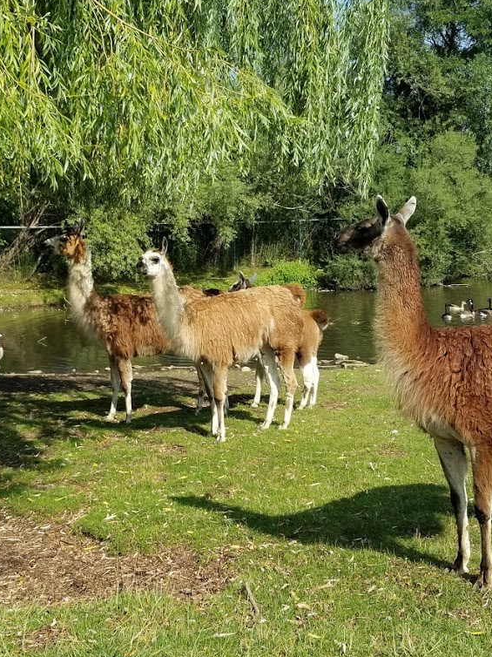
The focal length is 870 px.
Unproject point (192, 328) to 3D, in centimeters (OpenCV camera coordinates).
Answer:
(-60, 1, 981)

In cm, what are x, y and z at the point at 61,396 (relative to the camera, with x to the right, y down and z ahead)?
(-264, 98, 1236)

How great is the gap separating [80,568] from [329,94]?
5.02 metres

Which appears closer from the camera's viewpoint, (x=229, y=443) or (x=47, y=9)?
(x=47, y=9)

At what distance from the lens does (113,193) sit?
11428mm

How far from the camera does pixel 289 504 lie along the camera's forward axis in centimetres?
718

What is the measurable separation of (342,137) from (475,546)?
4.31 metres

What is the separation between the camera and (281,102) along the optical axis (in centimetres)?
690

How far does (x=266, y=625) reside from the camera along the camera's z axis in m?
4.86

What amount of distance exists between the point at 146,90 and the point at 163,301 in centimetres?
409

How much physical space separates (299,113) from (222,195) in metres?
23.8

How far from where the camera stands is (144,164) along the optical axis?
20.3 feet

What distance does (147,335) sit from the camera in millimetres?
10825

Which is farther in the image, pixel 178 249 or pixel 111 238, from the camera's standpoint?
pixel 178 249

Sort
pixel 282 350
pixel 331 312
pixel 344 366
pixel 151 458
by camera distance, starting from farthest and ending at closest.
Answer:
pixel 331 312, pixel 344 366, pixel 282 350, pixel 151 458

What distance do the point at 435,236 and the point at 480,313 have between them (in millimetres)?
9216

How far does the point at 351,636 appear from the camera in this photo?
4.61 m

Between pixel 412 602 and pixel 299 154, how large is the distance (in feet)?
13.6

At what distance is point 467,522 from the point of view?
19.0ft

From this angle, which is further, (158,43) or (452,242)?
(452,242)

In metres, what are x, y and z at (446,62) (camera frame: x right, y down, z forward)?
(9.24, -12.27, 40.35)

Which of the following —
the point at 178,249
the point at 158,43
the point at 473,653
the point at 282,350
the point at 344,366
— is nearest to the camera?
the point at 473,653

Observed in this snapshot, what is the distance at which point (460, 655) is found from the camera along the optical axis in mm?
4335
